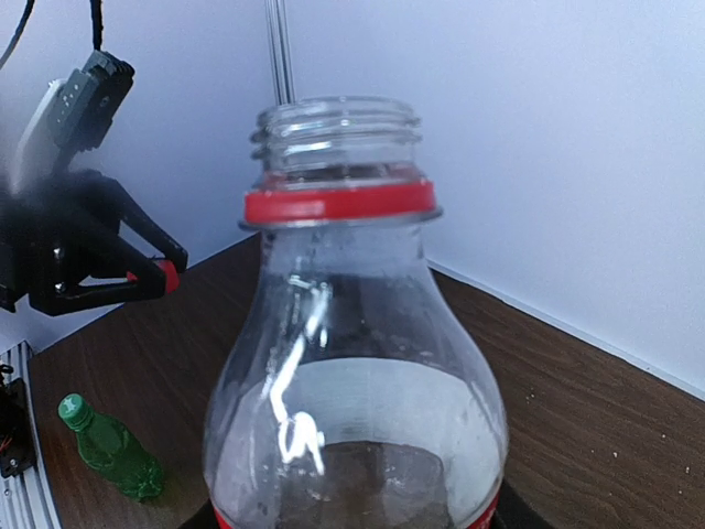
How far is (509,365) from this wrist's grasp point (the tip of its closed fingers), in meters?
0.439

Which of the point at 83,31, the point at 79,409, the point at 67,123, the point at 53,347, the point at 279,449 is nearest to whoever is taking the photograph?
the point at 279,449

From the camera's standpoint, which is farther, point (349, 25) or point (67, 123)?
point (349, 25)

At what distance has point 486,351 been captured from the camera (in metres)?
0.495

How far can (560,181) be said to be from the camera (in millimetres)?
456

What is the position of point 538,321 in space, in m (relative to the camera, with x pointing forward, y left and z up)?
(0.534, -0.282, -0.092)

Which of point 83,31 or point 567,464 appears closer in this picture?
point 567,464

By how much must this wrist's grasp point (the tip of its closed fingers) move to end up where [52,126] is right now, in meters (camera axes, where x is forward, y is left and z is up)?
(0.048, 0.160, 0.125)

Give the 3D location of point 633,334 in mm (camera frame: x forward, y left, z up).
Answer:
(448, -415, -109)

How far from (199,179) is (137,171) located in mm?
139

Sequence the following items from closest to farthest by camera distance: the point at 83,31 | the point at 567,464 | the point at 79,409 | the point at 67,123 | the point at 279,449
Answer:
the point at 279,449, the point at 67,123, the point at 79,409, the point at 567,464, the point at 83,31

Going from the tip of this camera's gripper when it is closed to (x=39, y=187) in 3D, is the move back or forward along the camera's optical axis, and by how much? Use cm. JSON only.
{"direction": "forward", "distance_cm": 6.0}

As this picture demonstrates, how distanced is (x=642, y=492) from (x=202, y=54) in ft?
3.188

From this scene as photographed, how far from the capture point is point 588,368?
1.457 ft

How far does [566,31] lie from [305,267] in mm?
490

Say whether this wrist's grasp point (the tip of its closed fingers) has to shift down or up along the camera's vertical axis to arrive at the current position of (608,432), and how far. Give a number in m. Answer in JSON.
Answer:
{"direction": "down", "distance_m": 0.157}

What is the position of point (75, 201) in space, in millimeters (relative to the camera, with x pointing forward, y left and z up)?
(166, 158, 34)

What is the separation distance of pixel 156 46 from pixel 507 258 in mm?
722

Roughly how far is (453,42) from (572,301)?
431mm

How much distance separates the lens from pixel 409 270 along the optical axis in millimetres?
66

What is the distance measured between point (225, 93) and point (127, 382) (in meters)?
0.574

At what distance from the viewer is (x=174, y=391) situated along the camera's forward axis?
45.8 centimetres

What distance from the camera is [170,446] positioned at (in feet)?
1.263

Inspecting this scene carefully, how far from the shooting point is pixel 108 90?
0.147 m

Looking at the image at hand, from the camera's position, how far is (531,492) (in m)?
0.319

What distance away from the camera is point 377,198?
58 millimetres

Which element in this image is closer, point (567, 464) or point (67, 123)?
point (67, 123)
